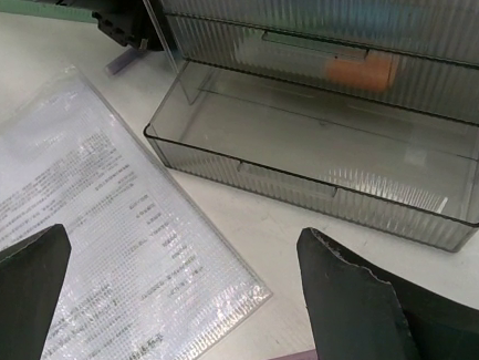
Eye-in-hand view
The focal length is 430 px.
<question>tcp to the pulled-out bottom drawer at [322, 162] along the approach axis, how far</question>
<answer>Roughly 16.1 cm.</answer>
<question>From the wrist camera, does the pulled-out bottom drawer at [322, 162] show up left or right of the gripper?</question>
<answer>Right.</answer>
